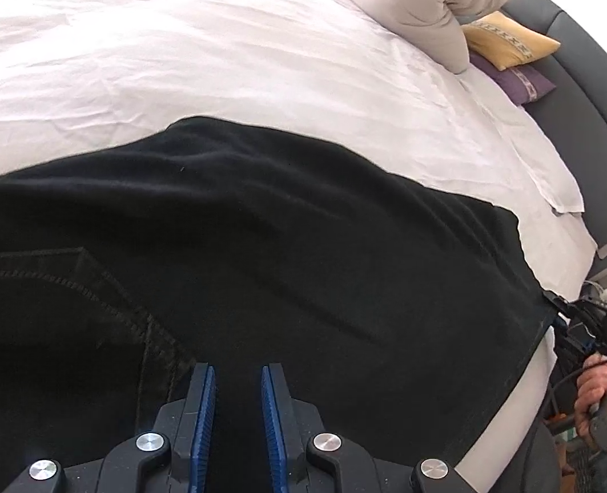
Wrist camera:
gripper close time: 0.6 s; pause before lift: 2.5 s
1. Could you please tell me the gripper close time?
The gripper close time is 0.6 s.
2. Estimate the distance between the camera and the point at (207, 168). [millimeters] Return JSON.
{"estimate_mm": 171}
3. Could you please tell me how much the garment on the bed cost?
I'm sorry, but the photo can't show what it cost.
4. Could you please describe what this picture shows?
A gripper with two jaws is held over a dark garment spread out on a bed, with some pillows near the top right and a person's hand at the right edge.
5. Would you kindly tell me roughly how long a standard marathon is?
About 42.2 kilometres
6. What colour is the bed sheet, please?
White, with a slight pinkish tint
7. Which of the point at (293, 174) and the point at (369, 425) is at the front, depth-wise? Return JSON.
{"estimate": "point at (369, 425)"}
